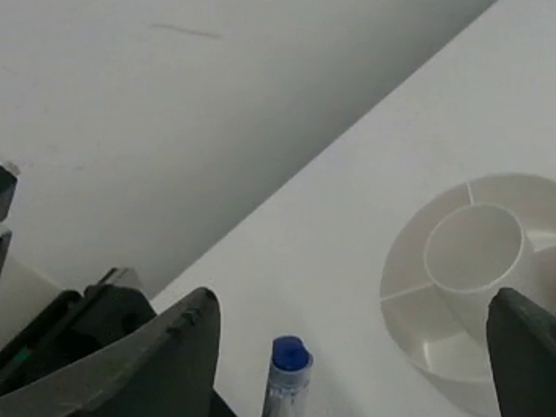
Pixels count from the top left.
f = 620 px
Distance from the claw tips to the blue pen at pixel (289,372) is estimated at 23 millimetres.
